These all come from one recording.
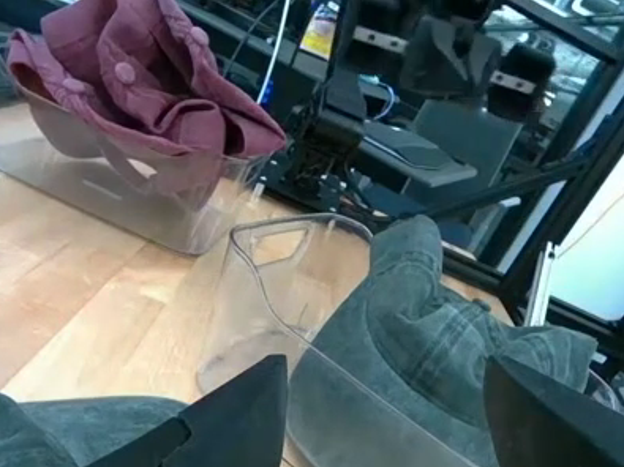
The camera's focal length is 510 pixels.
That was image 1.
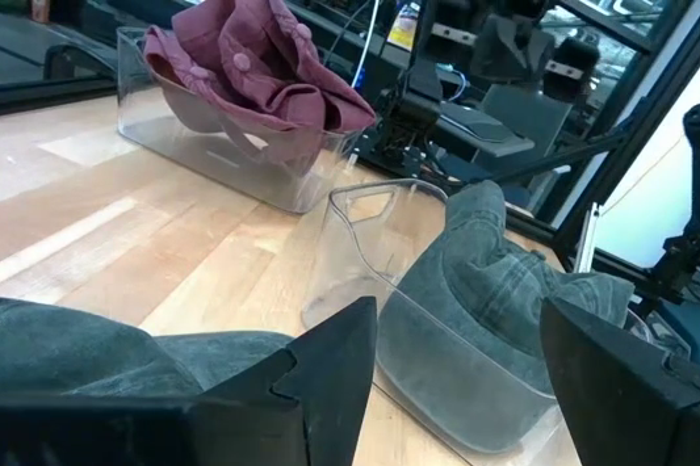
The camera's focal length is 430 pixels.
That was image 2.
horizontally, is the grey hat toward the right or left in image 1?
right

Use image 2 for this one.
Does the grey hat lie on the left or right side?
right

